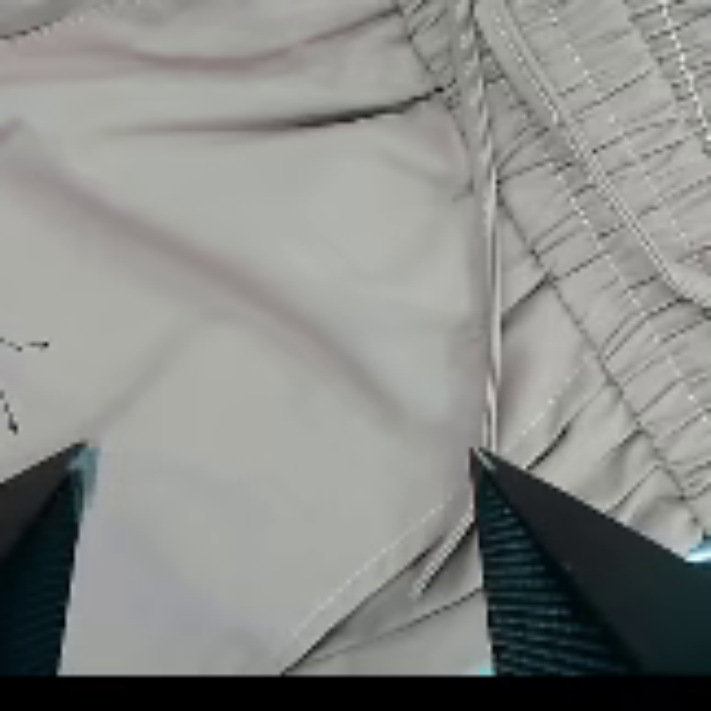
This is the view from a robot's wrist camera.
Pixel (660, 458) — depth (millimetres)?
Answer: About 306 millimetres.
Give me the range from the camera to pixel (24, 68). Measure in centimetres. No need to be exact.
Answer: 33 centimetres, roughly.
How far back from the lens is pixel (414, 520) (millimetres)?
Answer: Close to 323 millimetres.
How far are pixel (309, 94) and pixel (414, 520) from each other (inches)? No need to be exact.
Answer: I'd say 5 inches.
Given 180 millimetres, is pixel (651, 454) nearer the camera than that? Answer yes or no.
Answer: No
